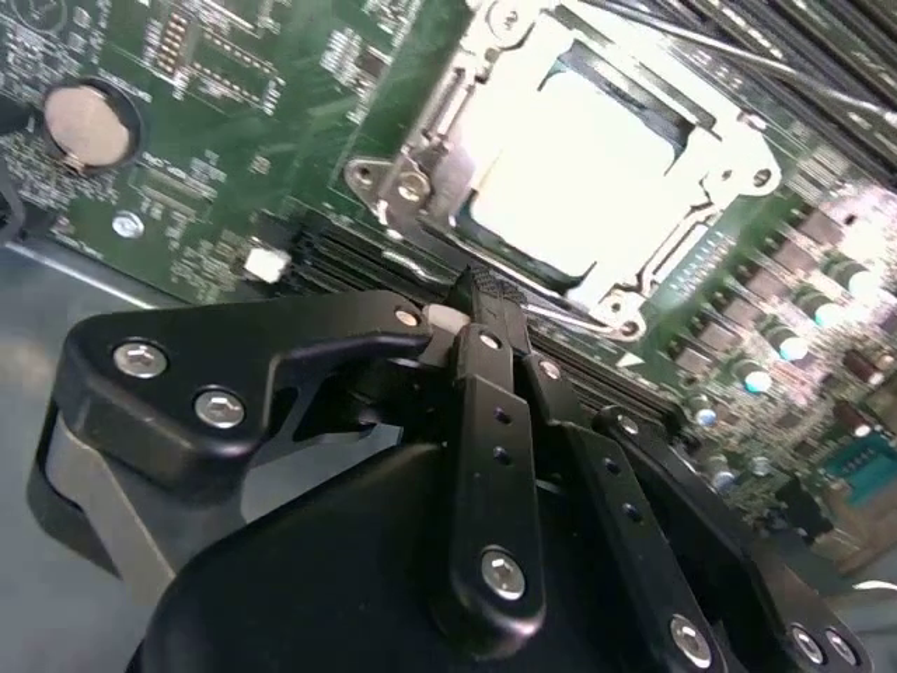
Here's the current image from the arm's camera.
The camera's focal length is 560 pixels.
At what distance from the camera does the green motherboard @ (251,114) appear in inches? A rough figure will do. About 6in.
